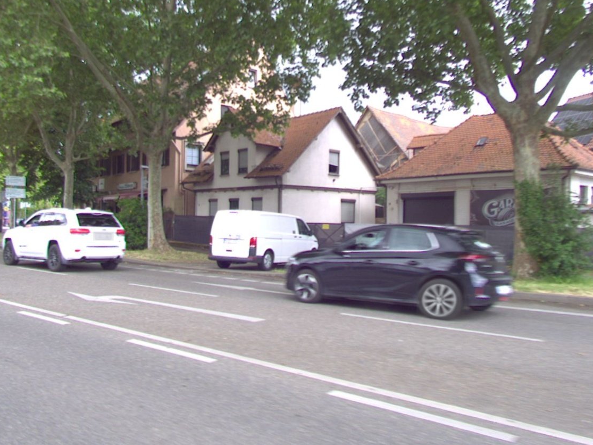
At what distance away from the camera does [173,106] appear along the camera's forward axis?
2294cm

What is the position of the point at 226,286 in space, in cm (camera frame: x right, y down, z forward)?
(-161, 141, 1204)

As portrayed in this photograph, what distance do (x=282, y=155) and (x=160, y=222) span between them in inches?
303

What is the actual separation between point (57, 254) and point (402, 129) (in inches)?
1208

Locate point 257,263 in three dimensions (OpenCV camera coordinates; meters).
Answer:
(-1.23, 1.25, 16.67)

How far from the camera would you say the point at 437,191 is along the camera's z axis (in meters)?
26.2

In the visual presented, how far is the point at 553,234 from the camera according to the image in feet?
44.0

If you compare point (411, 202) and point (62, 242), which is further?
point (411, 202)

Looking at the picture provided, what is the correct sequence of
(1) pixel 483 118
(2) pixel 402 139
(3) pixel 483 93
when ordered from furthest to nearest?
(2) pixel 402 139, (1) pixel 483 118, (3) pixel 483 93

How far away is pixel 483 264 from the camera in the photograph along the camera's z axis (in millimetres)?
7561

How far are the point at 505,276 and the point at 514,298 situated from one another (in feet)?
1.00

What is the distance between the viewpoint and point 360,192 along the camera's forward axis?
30.2 metres

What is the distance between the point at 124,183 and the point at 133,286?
2868cm

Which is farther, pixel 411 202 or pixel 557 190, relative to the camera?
pixel 411 202

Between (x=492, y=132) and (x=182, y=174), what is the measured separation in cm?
1802

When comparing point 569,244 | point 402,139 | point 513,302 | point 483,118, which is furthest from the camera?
point 402,139

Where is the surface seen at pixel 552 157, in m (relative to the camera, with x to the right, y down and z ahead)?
(6.77, -1.69, 14.21)

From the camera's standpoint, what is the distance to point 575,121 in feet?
50.0

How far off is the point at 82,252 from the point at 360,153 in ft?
63.9

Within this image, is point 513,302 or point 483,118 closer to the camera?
point 513,302

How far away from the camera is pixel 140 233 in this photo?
48.5ft

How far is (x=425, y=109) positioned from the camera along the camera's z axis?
17864mm

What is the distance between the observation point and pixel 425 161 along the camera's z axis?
27.7m
